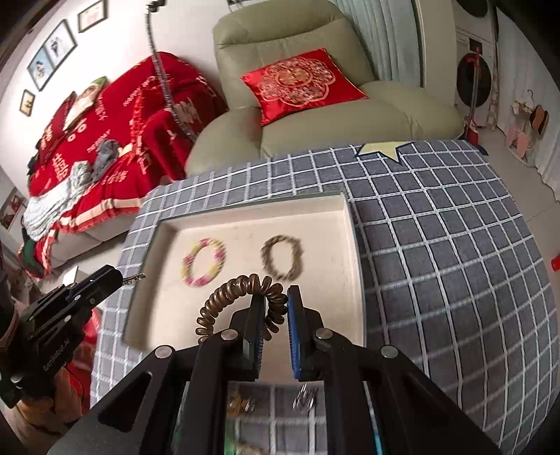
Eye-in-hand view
Distance of pixel x=334, y=95 from the lens (centimetres)? Round it. Digits only. -> 63
please estimate depth for pixel x=333, y=92
Measure in centimetres. Round it. Digits only. -> 63
What distance separates pixel x=400, y=294 from the camera (centimetres)? Round it. Digits only. -> 19
Between pixel x=412, y=221 and pixel x=334, y=95, how far is it (centimetres)? Round it. Digits only. -> 64
Estimate the distance from the camera to pixel x=215, y=247. Measure in centimetres. Round it. Digits only. -> 29
In three-dimensional space, how far apart are pixel x=277, y=61 and pixel x=134, y=187 (centimetres)? Round it. Digits only. -> 91
